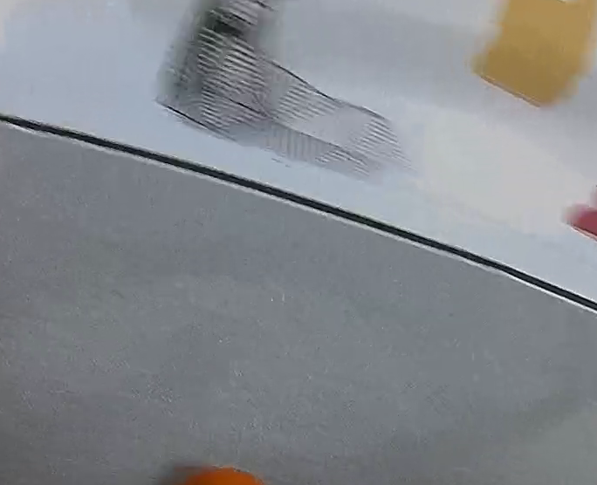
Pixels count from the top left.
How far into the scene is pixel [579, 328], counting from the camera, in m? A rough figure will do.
approximately 0.32 meters
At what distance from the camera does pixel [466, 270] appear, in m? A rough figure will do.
approximately 0.31 meters
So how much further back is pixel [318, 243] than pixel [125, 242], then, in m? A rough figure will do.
approximately 0.04 meters
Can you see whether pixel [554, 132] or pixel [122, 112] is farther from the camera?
pixel [554, 132]
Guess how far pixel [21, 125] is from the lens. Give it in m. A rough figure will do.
approximately 0.26 meters
